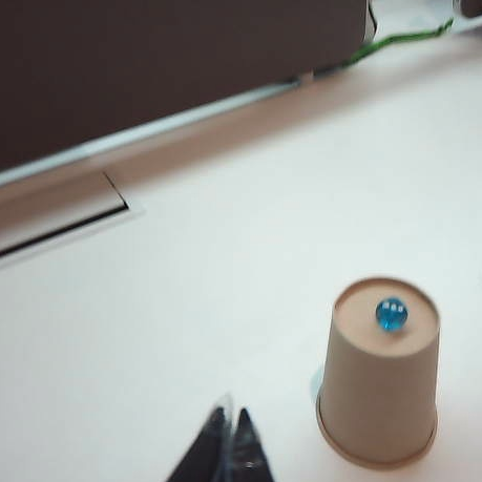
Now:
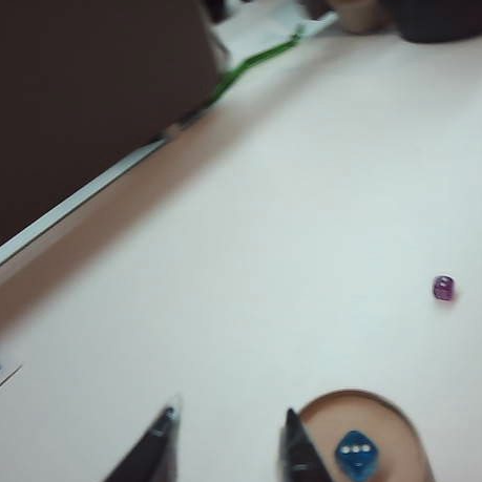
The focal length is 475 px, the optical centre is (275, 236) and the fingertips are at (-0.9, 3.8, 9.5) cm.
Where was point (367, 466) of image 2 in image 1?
[396, 322]
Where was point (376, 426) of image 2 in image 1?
[411, 306]
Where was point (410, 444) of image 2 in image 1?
[430, 323]
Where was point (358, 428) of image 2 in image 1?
[398, 302]
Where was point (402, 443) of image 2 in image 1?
[425, 321]
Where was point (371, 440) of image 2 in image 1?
[405, 307]
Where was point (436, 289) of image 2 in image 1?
out of view
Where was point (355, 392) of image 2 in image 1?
[403, 282]
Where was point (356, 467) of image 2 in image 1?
[388, 319]
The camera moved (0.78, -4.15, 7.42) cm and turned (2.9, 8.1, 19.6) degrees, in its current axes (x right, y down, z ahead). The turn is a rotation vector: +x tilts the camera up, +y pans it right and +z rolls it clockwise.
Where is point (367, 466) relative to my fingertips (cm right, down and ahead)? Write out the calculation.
In image 1: (396, 322)
Lens distortion: small
Corrected for the turn = (396, 322) rotated by (-2.9, -8.1, -19.6) degrees = (354, 310)
Shift in y = 310 - 466 = -156 px
Pixels from centre = 310 - 236 = 74 px
Depth = (focal length · move down - pixels from centre · move ahead) / shift = (475 · (-4.15) - 74 · 7.42) / (-156) = (-1971.25 - 549.08) / (-156) = -2520.33 / (-156) = 16.2 cm
Right of the camera = (x - centre x) · depth / focal length = (367 - 275) · 16.2 / 475 = 3.1 cm
Down from the camera = (y - centre y) · depth / focal length = (466 - 236) · 16.2 / 475 = 7.8 cm
Offset = (right, down, depth) - fingertips = (3.1, 7.8, 16.2) - (-0.9, 3.8, 9.5) = (4.0, 4.0, 6.7) cm
Would the fingertips close on that exact spot? no
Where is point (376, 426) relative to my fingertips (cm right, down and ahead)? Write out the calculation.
In image 1: (411, 306)
Lens distortion: small
Corrected for the turn = (411, 306) rotated by (-2.9, -8.1, -19.6) degrees = (362, 290)
Shift in y = 290 - 426 = -136 px
Pixels from centre = 290 - 236 = 54 px
Depth = (focal length · move down - pixels from centre · move ahead) / shift = (475 · (-4.15) - 54 · 7.42) / (-136) = (-1971.25 - 400.68) / (-136) = -2371.93 / (-136) = 17.4 cm
Right of the camera = (x - centre x) · depth / focal length = (376 - 275) · 17.4 / 475 = 3.7 cm
Down from the camera = (y - centre y) · depth / focal length = (426 - 236) · 17.4 / 475 = 7.0 cm
Offset = (right, down, depth) - fingertips = (3.7, 7.0, 17.4) - (-0.9, 3.8, 9.5) = (4.6, 3.2, 7.9) cm
Would the fingertips close on that exact spot? no
